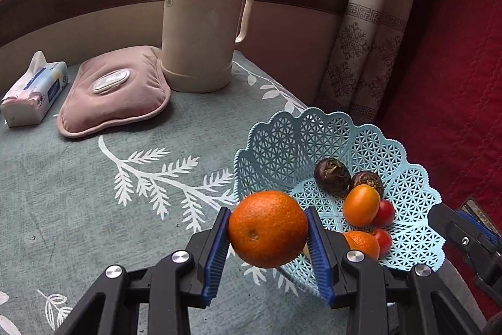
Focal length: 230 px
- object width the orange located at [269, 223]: 37 millimeters.
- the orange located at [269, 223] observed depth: 98 millimeters.
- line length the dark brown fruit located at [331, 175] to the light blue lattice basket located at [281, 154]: 57 millimeters.
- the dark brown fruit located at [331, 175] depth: 231 millimeters.
